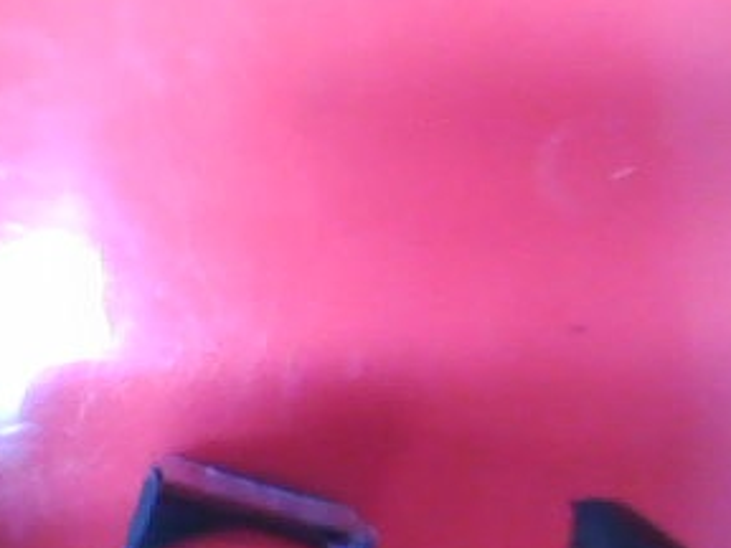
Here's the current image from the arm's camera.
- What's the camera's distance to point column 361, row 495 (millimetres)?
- 207 millimetres
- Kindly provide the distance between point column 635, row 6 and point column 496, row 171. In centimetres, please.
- 3.5 centimetres
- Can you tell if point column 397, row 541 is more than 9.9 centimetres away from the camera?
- Yes
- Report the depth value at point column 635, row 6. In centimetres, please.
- 21.1 centimetres
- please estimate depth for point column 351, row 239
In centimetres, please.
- 20.6 centimetres
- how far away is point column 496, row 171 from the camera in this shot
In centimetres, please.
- 20.9 centimetres
